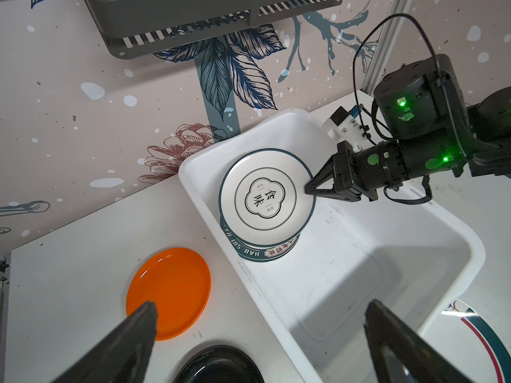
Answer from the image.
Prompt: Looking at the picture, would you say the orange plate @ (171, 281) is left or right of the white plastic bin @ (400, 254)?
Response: left

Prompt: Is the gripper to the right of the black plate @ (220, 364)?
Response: yep

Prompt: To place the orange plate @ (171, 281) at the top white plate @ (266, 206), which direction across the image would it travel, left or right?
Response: right

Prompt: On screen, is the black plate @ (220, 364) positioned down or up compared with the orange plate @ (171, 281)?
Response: down

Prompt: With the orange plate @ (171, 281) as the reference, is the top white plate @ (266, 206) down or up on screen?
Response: up

